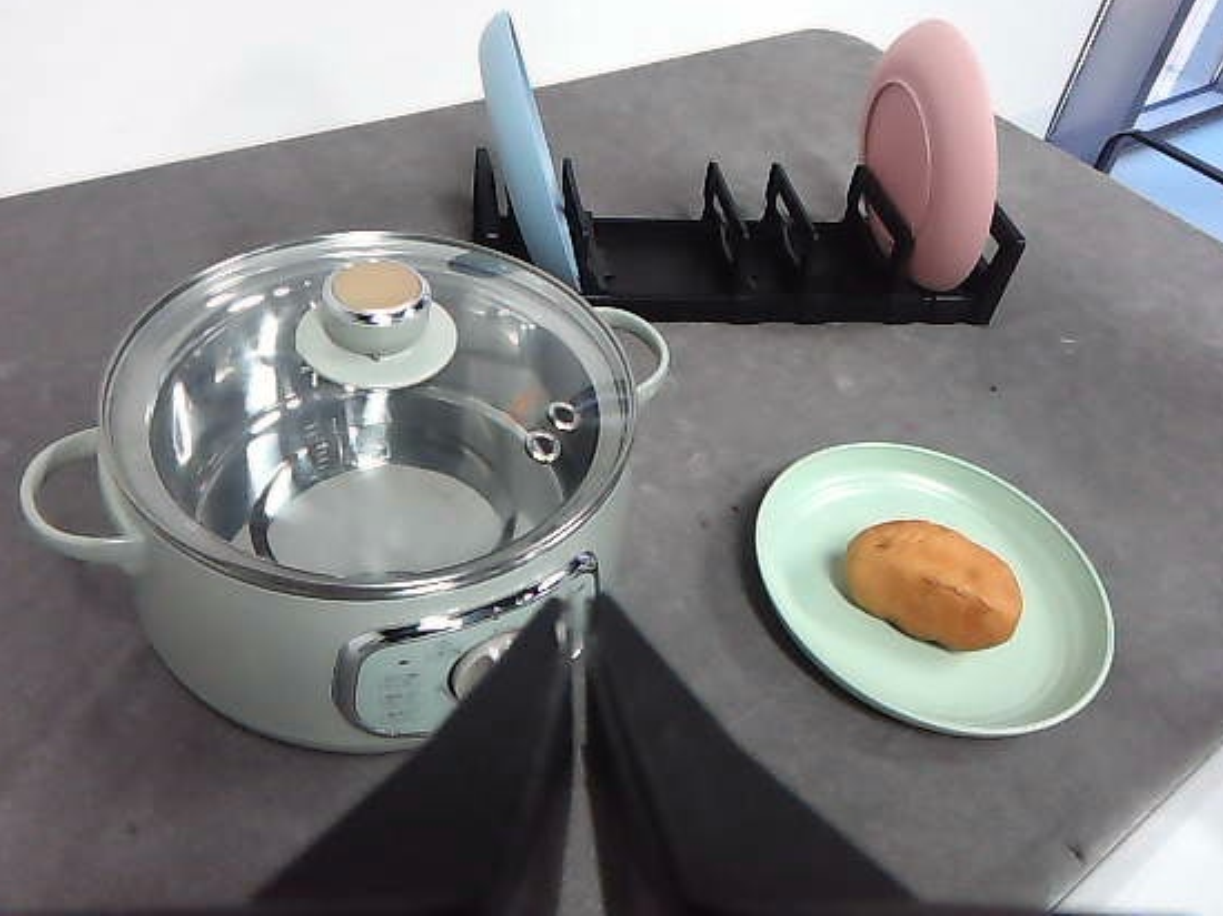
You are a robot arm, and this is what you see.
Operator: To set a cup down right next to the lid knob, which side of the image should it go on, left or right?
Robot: left
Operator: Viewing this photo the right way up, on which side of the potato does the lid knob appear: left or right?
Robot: left
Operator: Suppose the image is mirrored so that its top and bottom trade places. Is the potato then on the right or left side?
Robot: right
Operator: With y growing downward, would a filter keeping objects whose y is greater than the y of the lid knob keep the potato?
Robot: yes
